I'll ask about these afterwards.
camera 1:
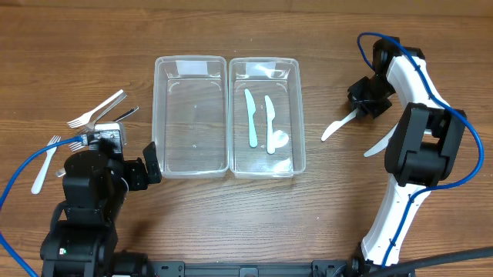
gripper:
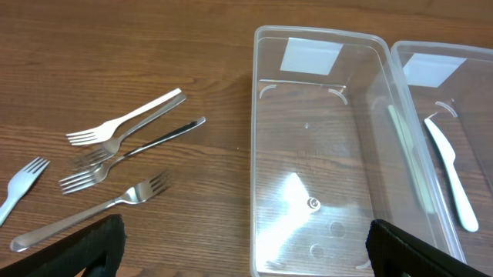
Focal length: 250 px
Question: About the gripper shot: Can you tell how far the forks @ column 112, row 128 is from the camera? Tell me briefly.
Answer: Estimated at 35.3 cm.

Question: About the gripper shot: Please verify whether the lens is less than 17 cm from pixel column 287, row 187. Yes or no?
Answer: No.

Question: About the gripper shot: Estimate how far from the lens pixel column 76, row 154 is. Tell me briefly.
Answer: The camera is 33.4 cm from pixel column 76, row 154.

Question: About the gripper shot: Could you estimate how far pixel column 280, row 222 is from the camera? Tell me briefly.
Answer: I'd estimate 31.5 cm.

